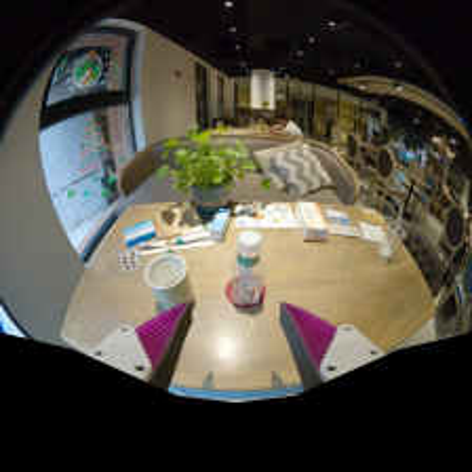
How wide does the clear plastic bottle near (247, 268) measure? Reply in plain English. Maybe 2.0 inches.
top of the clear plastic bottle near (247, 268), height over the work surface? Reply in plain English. Its top is 6.6 inches up.
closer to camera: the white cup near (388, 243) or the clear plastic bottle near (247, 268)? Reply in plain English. The clear plastic bottle is nearer.
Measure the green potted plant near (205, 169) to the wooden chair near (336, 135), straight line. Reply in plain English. The distance is about 151.5 inches.
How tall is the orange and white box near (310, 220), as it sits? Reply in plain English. It stands 1.9 inches high.
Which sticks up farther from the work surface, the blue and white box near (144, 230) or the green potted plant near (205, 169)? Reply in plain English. The green potted plant is taller.
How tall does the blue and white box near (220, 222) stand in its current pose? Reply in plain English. Its top is 1.5 inches up.
